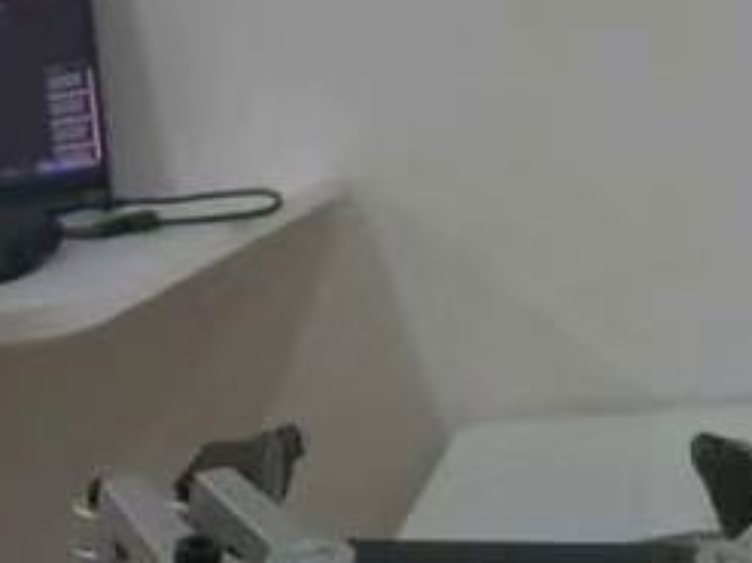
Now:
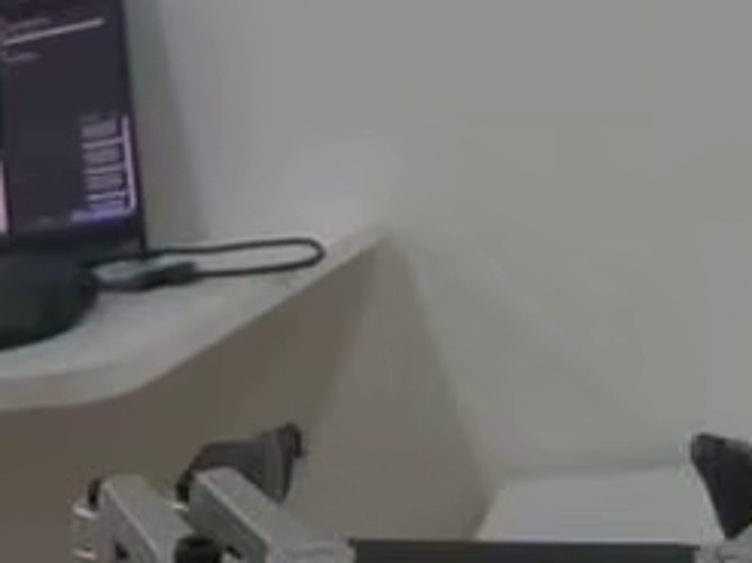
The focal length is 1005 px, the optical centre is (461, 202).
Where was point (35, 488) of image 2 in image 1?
[4, 434]
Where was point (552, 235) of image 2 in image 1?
[510, 189]
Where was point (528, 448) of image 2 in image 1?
[485, 396]
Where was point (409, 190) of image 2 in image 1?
[371, 143]
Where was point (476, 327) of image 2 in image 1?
[436, 277]
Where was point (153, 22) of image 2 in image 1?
out of view
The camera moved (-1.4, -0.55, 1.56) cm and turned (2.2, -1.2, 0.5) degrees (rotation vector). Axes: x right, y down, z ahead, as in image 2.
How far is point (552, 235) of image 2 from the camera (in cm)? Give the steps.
Same point in image 1: (510, 189)
Lens distortion: small
With the camera's turn undone = (510, 189) rotated by (-2.2, 1.2, -0.5) degrees = (531, 227)
Shift in x = 531 - 552 = -21 px
Pixels from centre = 531 - 461 = 70 px
Depth = (focal length * move right - pixels from centre * move ahead) / shift = (1005 * (-1.4) - 70 * 1.56) / (-21) = (-1407 - 109.2) / (-21) = -1516.2 / (-21) = 72.2 cm
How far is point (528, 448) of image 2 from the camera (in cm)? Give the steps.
Same point in image 1: (485, 396)
Lens distortion: small
With the camera's turn undone = (485, 396) rotated by (-2.2, 1.2, -0.5) degrees = (508, 436)
Shift in x = 508 - 528 = -20 px
Pixels from centre = 508 - 461 = 47 px
Depth = (focal length * move right - pixels from centre * move ahead) / shift = (1005 * (-1.4) - 47 * 1.56) / (-20) = (-1407 - 73.32) / (-20) = -1480.32 / (-20) = 74.0 cm
